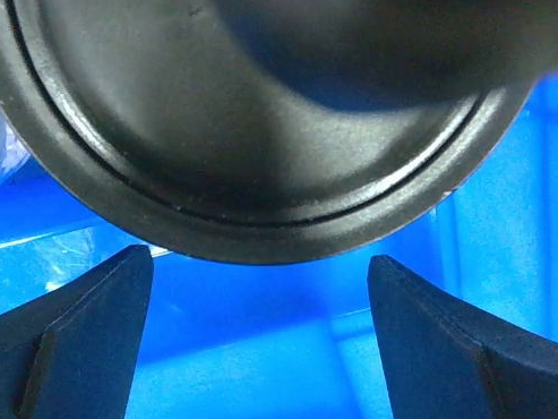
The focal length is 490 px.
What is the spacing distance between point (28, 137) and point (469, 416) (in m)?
0.084

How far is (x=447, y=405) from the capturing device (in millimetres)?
88

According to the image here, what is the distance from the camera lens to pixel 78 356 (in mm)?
92

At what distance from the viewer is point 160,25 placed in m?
0.073

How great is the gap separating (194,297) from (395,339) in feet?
0.282

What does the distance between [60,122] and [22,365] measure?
3.8cm

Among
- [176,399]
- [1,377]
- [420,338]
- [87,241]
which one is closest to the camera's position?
[1,377]

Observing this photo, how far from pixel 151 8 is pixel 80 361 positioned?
0.066 m

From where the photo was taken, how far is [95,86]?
7.5 cm

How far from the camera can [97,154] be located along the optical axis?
0.080 metres

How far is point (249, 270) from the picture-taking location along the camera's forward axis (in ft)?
0.594

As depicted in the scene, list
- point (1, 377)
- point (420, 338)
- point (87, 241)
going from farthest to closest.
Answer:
point (87, 241) → point (420, 338) → point (1, 377)

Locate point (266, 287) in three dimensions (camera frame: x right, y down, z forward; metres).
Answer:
(-0.005, 0.029, 0.185)

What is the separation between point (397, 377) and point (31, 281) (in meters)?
0.129

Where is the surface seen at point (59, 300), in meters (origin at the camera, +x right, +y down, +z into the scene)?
(-0.045, 0.019, 0.099)

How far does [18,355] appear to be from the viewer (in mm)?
70

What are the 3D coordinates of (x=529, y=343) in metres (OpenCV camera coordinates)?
(0.041, 0.022, 0.082)

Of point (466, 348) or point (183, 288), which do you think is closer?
point (466, 348)

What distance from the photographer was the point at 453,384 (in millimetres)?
85

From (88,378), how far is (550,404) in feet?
0.268

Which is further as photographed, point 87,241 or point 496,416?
point 87,241

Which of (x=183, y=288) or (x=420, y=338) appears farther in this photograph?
(x=183, y=288)

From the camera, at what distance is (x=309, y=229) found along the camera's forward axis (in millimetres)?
85
